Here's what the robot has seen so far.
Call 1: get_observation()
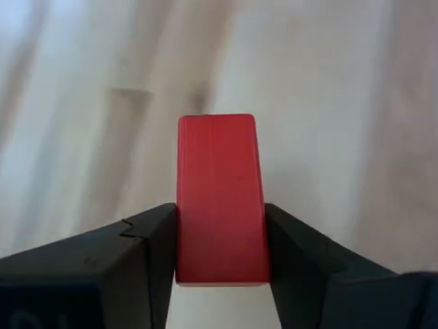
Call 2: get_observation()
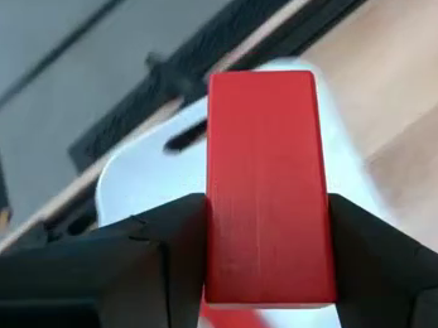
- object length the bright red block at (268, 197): 6.0 cm
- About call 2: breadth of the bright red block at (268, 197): 2.9 cm
